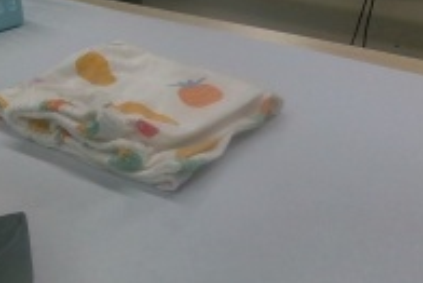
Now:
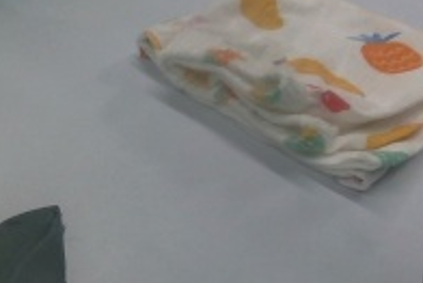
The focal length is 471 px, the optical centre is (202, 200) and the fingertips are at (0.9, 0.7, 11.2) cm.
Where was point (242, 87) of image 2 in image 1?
[71, 125]
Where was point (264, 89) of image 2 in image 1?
[86, 123]
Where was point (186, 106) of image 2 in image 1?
[35, 151]
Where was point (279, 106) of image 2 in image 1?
[101, 135]
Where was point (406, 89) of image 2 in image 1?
[208, 115]
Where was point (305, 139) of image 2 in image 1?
[122, 156]
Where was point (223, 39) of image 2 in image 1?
[57, 93]
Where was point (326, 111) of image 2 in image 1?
[142, 136]
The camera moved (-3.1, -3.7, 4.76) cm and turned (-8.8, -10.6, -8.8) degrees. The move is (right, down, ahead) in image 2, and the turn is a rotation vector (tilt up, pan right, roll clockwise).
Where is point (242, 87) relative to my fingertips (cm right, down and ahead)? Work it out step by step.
Same point in image 1: (71, 125)
Lens distortion: small
With the camera's turn undone = (71, 125) rotated by (8.8, 10.6, 8.8) degrees = (176, 39)
Disparity in x = 176 - 242 = -66 px
Pixels from centre = 176 - 202 = -26 px
Depth = (focal length * move right - pixels from centre * move ahead) / disparity = (471 * (-3.1) - (-26) * 4.76) / (-66) = (-1460.1 - (-123.76)) / (-66) = -1336.34 / (-66) = 20.2 cm
Right of the camera = (x - centre x) * depth / focal length = (242 - 202) * 20.2 / 471 = 1.7 cm
Down from the camera = (y - centre y) * depth / focal length = (87 - 200) * 20.2 / 471 = -4.8 cm
Offset = (right, down, depth) - fingertips = (1.7, -4.8, 20.2) - (0.9, 0.7, 11.2) = (0.8, -5.5, 9.0) cm
Between the fingers? no
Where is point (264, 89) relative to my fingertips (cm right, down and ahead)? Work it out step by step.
Same point in image 1: (86, 123)
Lens distortion: small
With the camera's turn undone = (86, 123) rotated by (8.8, 10.6, 8.8) degrees = (191, 39)
Disparity in x = 191 - 264 = -73 px
Pixels from centre = 191 - 202 = -11 px
Depth = (focal length * move right - pixels from centre * move ahead) / disparity = (471 * (-3.1) - (-11) * 4.76) / (-73) = (-1460.1 - (-52.36)) / (-73) = -1407.74 / (-73) = 19.3 cm
Right of the camera = (x - centre x) * depth / focal length = (264 - 202) * 19.3 / 471 = 2.5 cm
Down from the camera = (y - centre y) * depth / focal length = (89 - 200) * 19.3 / 471 = -4.5 cm
Offset = (right, down, depth) - fingertips = (2.5, -4.5, 19.3) - (0.9, 0.7, 11.2) = (1.6, -5.2, 8.1) cm
Between the fingers? no
